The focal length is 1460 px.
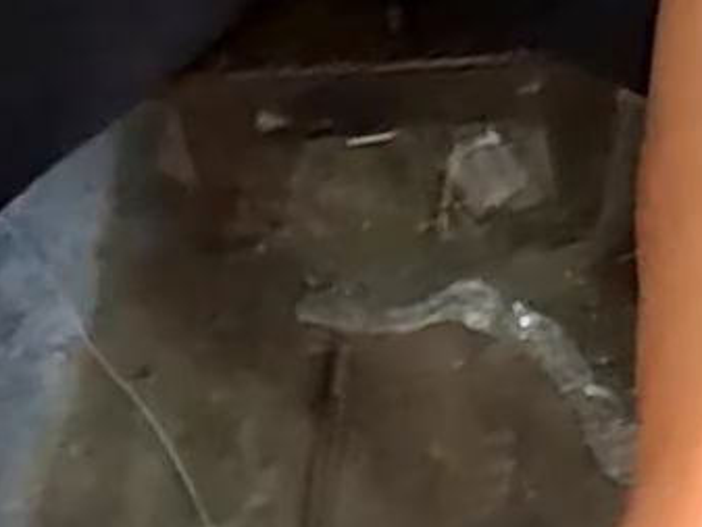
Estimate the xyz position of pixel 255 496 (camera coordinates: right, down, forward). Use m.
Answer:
(-0.054, 0.131, 0.818)

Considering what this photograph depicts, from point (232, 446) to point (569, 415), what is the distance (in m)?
0.192

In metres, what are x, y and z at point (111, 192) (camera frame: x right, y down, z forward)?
(-0.136, -0.040, 0.848)

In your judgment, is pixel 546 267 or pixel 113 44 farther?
pixel 546 267

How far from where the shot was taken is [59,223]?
0.855 metres

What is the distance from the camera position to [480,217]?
32.67 inches

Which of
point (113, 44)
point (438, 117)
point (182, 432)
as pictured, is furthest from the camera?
point (182, 432)

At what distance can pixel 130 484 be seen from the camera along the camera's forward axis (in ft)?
2.721

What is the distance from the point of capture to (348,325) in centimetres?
81.8

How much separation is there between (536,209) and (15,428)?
0.324m

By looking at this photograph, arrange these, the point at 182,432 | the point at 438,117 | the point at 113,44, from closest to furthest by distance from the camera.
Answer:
the point at 113,44 < the point at 438,117 < the point at 182,432

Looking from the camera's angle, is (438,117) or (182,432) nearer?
(438,117)

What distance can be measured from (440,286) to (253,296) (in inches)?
4.23

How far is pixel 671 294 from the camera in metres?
0.323

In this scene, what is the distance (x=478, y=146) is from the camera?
2.796 feet

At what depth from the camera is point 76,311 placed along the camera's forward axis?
2.770ft

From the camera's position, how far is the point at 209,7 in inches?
19.42

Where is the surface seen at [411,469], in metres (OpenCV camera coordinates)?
(0.034, 0.116, 0.813)

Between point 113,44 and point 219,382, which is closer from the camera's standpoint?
point 113,44

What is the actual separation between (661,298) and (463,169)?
0.523 meters

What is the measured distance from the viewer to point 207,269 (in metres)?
0.839

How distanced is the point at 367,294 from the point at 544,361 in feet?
0.356
